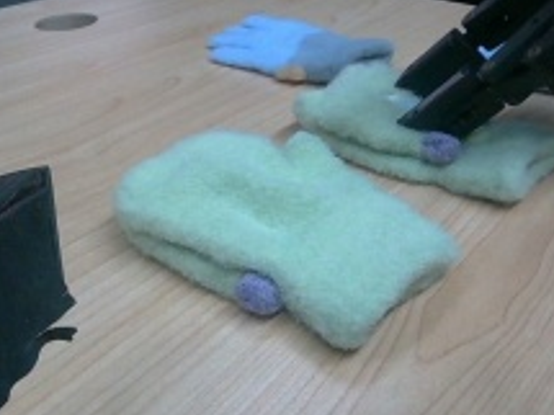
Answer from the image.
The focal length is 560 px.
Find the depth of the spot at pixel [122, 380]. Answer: 16.2 centimetres.
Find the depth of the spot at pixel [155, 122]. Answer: 29.7 centimetres.
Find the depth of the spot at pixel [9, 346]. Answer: 8.0 centimetres.
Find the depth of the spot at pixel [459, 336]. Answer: 17.5 centimetres.
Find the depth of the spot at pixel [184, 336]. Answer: 17.5 centimetres.
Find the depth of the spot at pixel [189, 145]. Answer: 21.8 centimetres.
